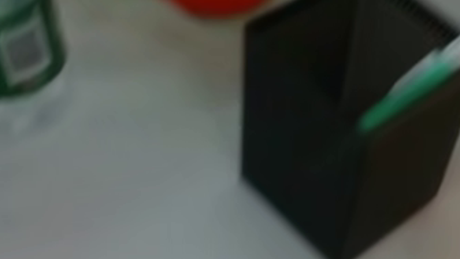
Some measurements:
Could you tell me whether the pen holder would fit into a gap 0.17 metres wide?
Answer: yes
